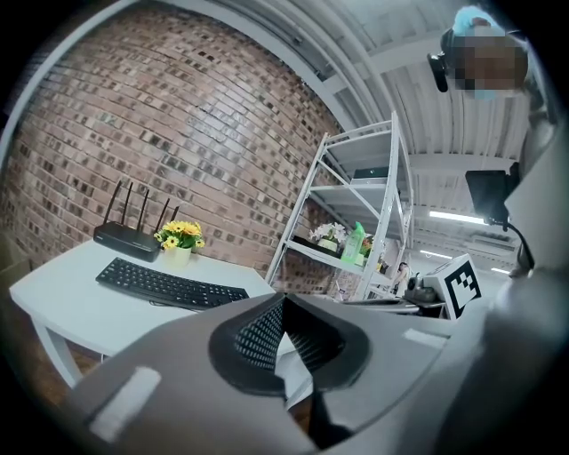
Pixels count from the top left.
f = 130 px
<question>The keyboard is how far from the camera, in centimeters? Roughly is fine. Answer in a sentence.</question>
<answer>It's about 28 centimeters away.</answer>
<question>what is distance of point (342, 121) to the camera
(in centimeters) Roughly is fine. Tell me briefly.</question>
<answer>Depth: 118 centimeters.</answer>
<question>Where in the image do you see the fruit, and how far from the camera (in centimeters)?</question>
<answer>I'd need a view that shows the fruit, and this one doesn't.</answer>
